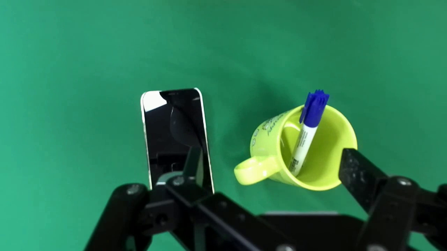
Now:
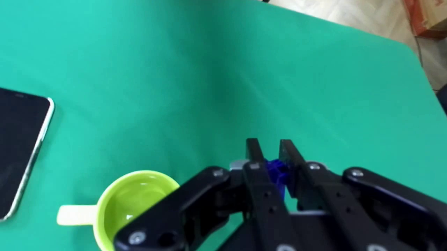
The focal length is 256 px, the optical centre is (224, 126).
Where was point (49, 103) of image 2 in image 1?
[197, 92]
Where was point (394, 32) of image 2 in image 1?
out of view
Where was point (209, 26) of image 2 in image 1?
out of view
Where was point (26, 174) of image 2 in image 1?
[209, 162]
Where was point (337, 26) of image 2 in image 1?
out of view
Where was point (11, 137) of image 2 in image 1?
[184, 134]
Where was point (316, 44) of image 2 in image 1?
out of view
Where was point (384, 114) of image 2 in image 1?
out of view
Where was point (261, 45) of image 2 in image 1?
out of view
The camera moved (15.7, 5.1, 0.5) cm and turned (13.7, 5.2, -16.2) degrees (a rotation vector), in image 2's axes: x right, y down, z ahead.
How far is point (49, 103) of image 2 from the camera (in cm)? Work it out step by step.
Same point in image 1: (197, 92)
Lens distortion: small
Without the rotation = (197, 92) rotated by (-13.7, -5.2, 16.2) degrees = (176, 143)
Parallax in x = 176 - 49 = 127 px
Pixels from centre = 176 - 224 = -48 px
Depth = (focal length * move right - pixels from centre * move ahead) / parallax = (256 * 15.7 - (-48) * 0.5) / 127 = (4019.2 - (-24)) / 127 = 4043.2 / 127 = 31.8 cm
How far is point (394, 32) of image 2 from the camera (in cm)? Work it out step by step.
Same point in image 1: out of view, so can't triangulate
Estimated depth: about 178.3 cm
